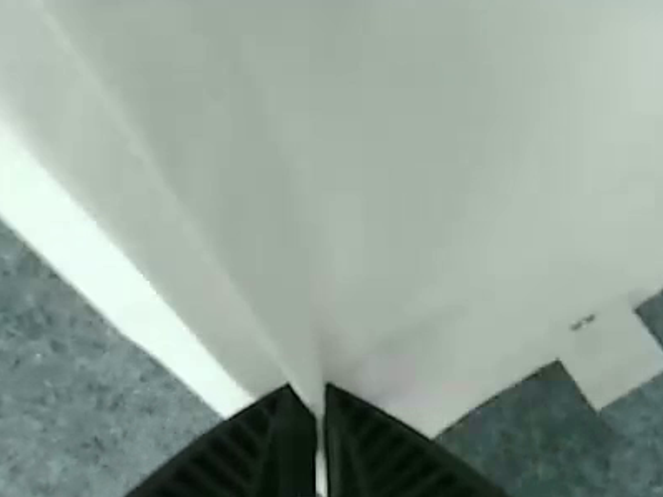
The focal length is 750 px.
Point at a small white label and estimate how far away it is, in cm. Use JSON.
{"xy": [612, 353], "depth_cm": 18.0}
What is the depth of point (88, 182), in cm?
14.7
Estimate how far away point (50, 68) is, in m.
0.140
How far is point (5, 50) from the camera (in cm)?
14.0
